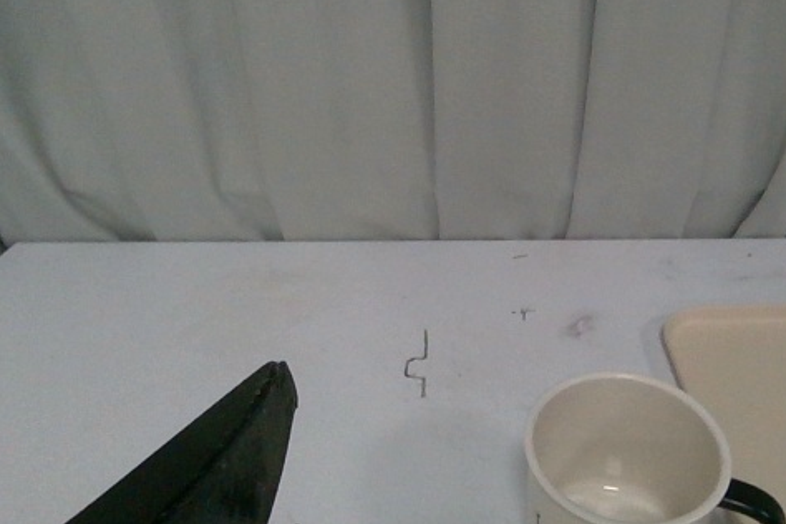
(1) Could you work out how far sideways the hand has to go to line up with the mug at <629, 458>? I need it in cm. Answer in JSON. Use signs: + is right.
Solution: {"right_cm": 7.1}
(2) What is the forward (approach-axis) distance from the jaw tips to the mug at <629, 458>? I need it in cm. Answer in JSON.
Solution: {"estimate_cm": 18.3}
